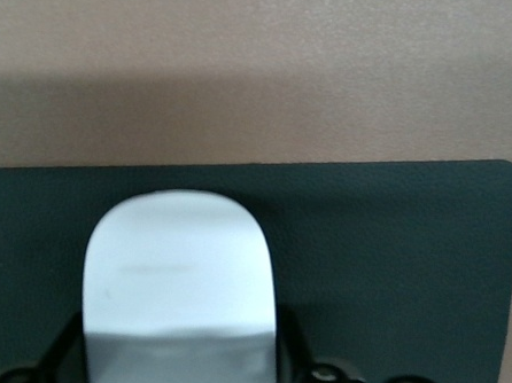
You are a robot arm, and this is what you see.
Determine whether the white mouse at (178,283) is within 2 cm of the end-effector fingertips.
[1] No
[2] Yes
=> [1]
